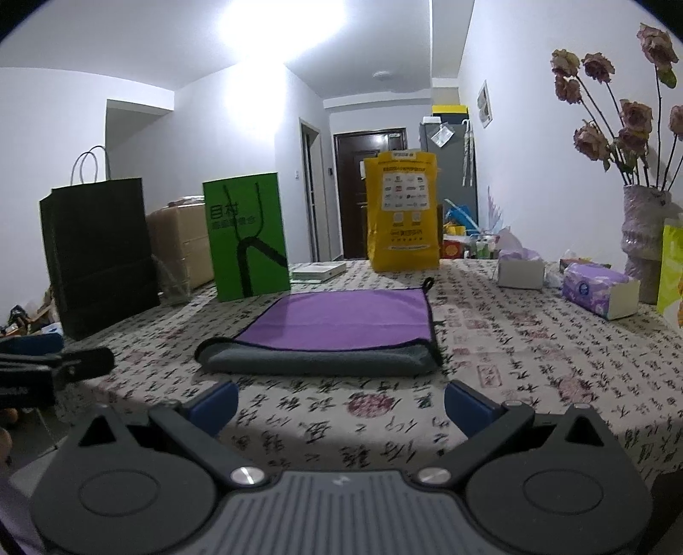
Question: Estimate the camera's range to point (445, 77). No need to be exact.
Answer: About 3.0 meters from the camera.

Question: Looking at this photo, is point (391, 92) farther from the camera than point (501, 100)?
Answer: yes

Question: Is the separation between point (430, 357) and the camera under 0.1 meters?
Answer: no

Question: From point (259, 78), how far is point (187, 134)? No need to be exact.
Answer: 1.0 meters or so.

